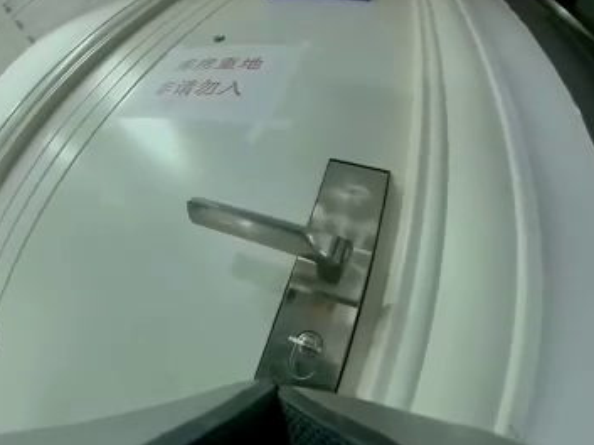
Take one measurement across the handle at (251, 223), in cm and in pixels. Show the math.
Physical size ≈ 12.5 cm
Opposite edges: (197, 199), (343, 263)
Size in the image = √((343 - 197)² + (263 - 199)²) = 159 px
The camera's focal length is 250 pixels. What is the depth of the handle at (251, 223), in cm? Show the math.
Depth = focal length × physical size / size in the image = 250 × 12.5 / 159 = 19.7 cm
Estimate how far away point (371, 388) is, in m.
0.178
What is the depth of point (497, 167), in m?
0.204
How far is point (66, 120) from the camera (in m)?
0.429
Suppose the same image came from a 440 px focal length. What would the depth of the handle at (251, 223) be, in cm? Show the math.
Depth = focal length × physical size / size in the image = 440 × 12.5 / 159 = 34.6 cm
